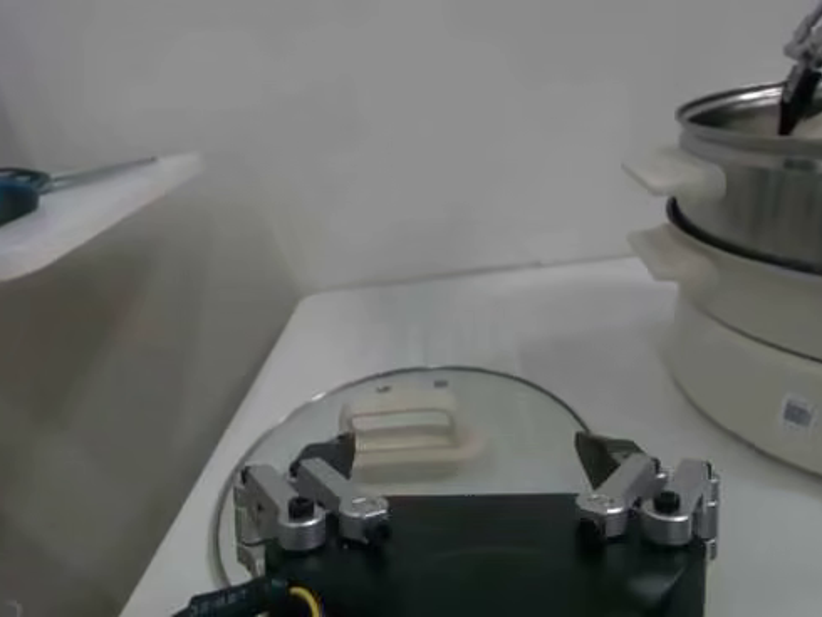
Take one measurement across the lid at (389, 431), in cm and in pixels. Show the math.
Actual size: about 27.3 cm
Edge pixels: (263, 434), (585, 428)
Size in the image = sqrt((585 - 263)^2 + (434 - 428)^2) = 322 px
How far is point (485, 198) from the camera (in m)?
0.698
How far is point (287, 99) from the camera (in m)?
0.643
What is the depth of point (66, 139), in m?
0.663
